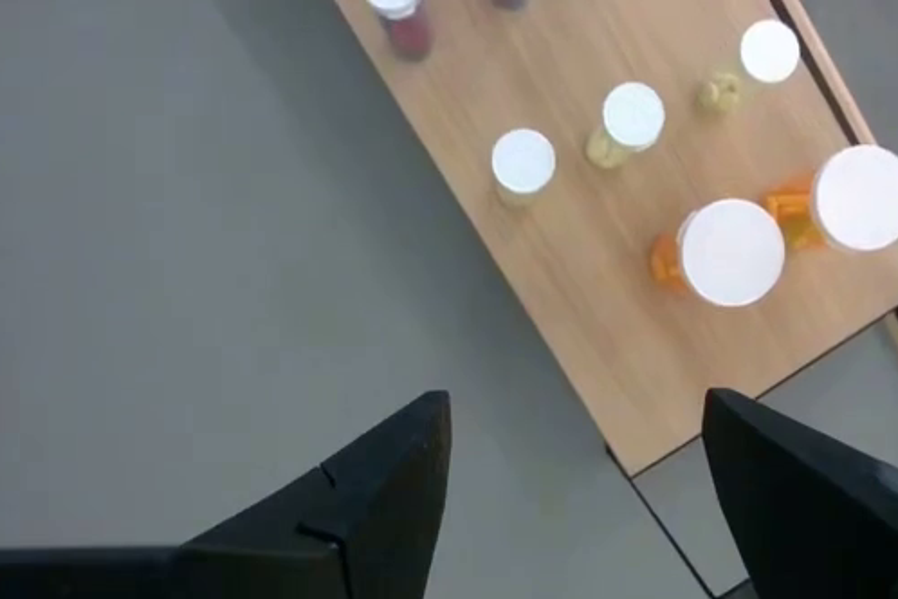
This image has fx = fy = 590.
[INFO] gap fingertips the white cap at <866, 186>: 20.4 centimetres
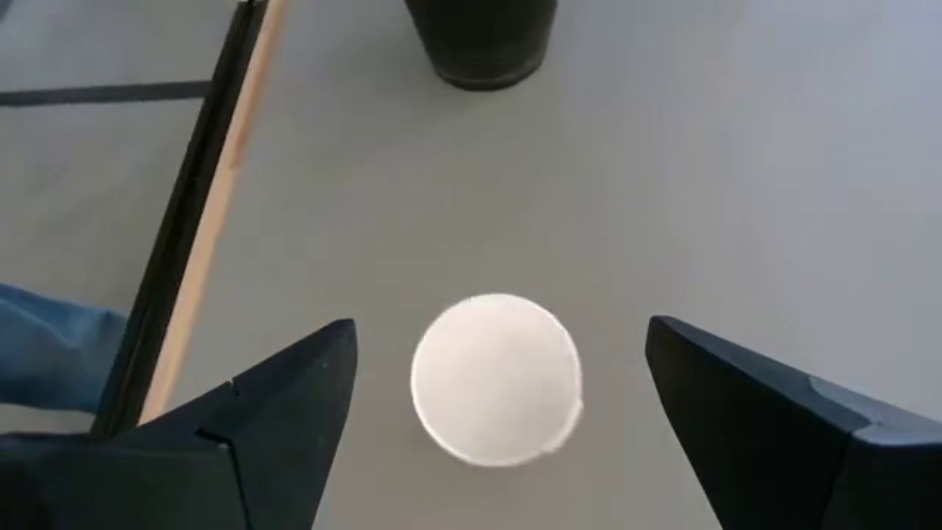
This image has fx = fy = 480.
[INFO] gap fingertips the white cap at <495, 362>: 1.8 centimetres
